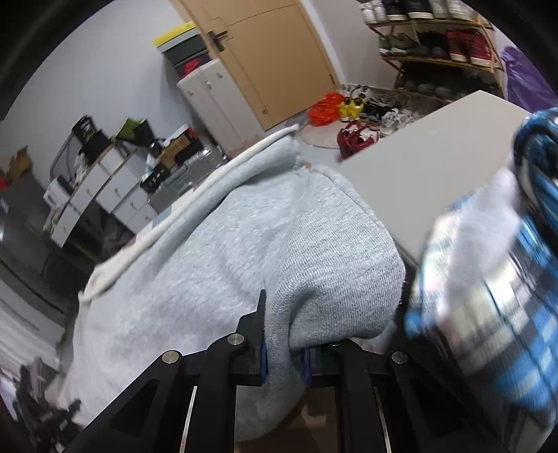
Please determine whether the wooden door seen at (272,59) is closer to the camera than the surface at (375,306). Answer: No.
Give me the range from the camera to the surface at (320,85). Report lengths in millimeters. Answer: The depth is 1548 mm.
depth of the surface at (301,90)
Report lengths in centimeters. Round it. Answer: Its depth is about 153 cm.
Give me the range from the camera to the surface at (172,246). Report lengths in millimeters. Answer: Maybe 194 mm.
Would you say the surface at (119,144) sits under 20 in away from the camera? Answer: No.
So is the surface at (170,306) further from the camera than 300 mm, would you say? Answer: No.
